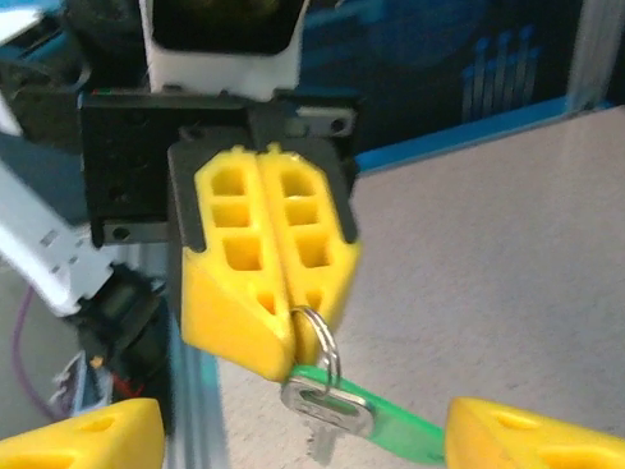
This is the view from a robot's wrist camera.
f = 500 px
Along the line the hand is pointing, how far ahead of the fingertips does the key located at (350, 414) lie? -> approx. 0.021 m
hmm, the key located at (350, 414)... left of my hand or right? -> right
